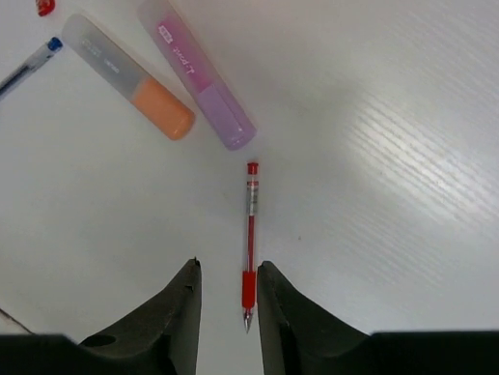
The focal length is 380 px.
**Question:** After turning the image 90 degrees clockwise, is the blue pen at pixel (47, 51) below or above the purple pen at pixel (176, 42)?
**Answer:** above

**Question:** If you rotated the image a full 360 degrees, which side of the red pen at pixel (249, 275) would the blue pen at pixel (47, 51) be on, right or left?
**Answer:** left

